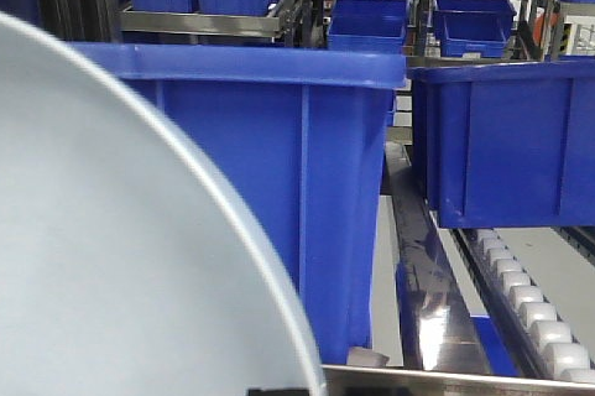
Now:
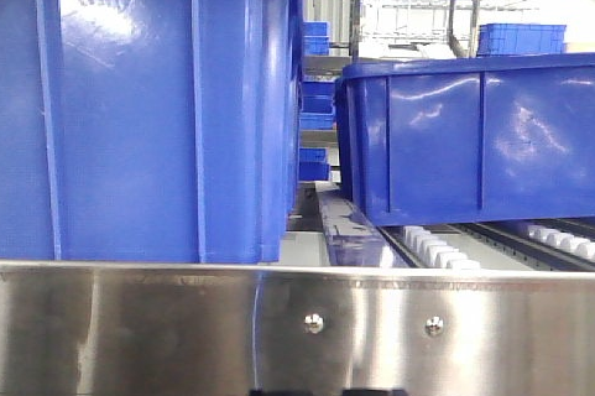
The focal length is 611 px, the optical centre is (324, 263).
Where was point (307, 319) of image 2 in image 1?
out of view
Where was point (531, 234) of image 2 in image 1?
out of view
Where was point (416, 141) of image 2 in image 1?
[495, 146]
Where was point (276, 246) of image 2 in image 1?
[365, 328]
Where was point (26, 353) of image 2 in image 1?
out of view
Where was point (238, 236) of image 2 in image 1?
[333, 333]
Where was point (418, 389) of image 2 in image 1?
out of view
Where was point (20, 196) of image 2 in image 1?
hidden
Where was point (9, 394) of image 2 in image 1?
out of view
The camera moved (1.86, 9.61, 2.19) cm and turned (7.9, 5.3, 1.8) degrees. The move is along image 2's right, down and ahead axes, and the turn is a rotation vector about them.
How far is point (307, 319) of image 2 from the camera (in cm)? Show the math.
Same point in image 1: out of view, so can't triangulate
Depth ≈ 28.5 cm
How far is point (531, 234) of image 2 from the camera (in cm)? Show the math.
Same point in image 1: out of view, so can't triangulate
Depth ≈ 71.3 cm
